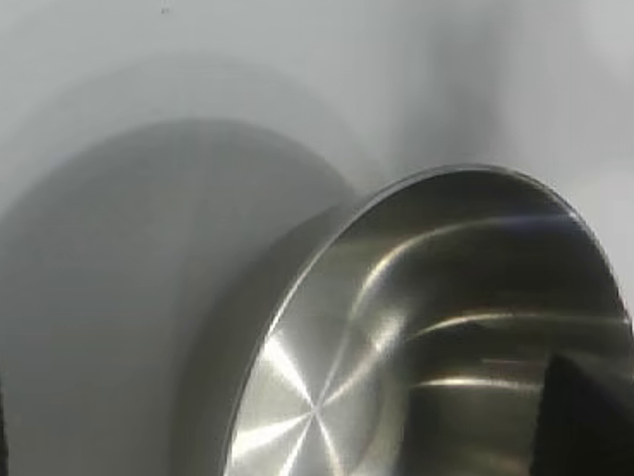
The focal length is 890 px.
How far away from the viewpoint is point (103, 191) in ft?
1.07

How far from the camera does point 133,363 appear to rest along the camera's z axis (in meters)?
0.34

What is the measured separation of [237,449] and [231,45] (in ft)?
0.53

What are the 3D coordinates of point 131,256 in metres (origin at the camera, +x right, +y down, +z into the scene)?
(-0.070, 0.007, 0.334)

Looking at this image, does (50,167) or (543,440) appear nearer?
(543,440)

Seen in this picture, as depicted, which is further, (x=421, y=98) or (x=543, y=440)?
(x=421, y=98)

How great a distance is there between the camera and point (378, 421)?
397mm

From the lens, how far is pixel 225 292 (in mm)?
358

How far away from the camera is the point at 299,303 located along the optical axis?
1.205 ft

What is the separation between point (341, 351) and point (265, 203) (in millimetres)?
71

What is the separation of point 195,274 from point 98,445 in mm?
73

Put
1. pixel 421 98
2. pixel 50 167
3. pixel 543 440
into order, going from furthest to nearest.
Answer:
pixel 421 98
pixel 50 167
pixel 543 440

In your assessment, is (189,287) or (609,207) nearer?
(189,287)

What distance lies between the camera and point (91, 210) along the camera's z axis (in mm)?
323

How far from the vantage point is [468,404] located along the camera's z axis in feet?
1.30

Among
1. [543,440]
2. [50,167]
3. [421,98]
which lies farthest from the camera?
[421,98]

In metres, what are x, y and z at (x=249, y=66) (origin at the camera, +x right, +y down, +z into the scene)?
(-0.027, -0.070, 0.361)

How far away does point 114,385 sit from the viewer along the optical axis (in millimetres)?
331

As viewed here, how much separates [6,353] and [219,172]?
0.11 meters

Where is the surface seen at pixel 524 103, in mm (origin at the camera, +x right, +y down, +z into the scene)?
(106, -69, 461)

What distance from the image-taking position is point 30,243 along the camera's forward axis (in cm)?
31.0

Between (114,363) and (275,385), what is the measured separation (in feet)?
0.22

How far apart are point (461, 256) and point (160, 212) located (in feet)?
0.42
